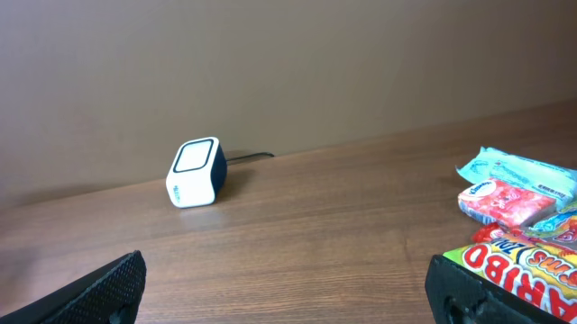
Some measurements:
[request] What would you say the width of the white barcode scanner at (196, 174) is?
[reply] The white barcode scanner at (196, 174) is roughly 11.1 cm across.
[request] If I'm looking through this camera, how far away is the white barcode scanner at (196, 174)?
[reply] Looking through the camera, the white barcode scanner at (196, 174) is about 51.4 cm away.
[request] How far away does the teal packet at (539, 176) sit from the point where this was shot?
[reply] Relative to the camera, the teal packet at (539, 176) sits at a depth of 34.0 cm.
